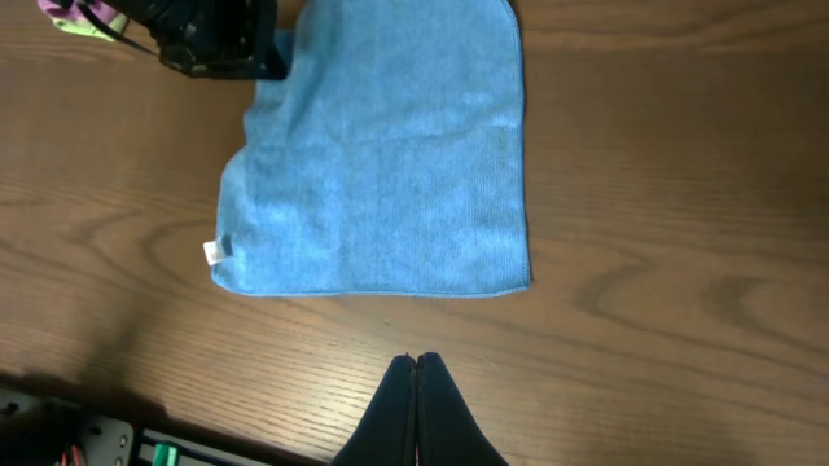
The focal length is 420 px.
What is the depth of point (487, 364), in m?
0.343
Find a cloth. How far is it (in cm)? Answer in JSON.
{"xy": [372, 194], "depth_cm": 38.9}
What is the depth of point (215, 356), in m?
0.406
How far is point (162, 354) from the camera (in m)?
0.421
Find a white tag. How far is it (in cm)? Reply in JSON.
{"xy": [214, 254], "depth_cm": 41.5}
